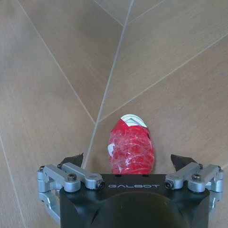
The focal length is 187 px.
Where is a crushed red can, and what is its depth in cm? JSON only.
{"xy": [130, 145], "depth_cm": 20.6}
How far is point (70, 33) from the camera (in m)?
0.376
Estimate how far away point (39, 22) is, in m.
0.420
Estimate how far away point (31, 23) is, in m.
0.426
